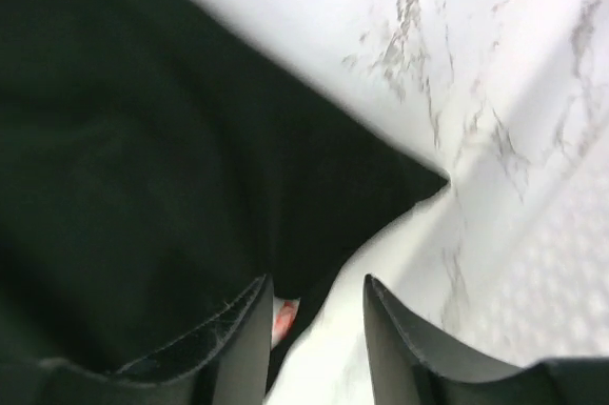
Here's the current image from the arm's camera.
[request] How much does the wrist need to advance for the fingertips to be even with the black cloth at (167, 169), in meters?
[reply] 0.050m.
[request] Estimate how far the black cloth at (167, 169) sits to the left or right of the gripper tips. [meters]
[reply] 0.063m to the left.
